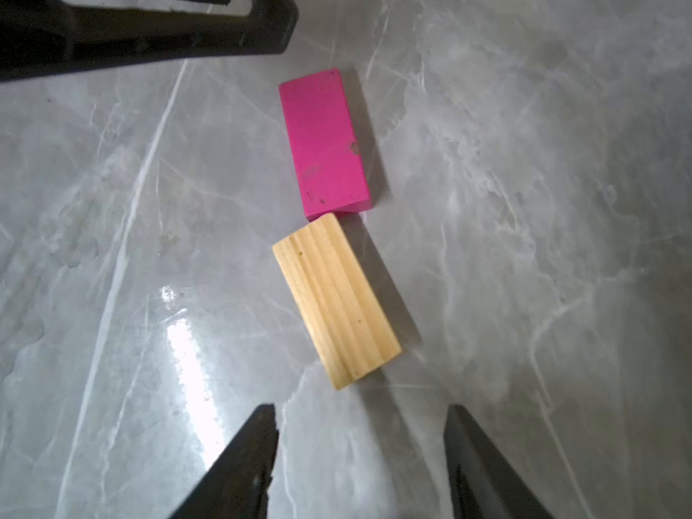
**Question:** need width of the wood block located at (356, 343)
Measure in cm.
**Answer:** approx. 2.9 cm

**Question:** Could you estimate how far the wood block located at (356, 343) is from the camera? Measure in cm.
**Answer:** approx. 12.3 cm

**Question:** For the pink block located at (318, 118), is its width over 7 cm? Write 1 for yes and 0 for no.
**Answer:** 0

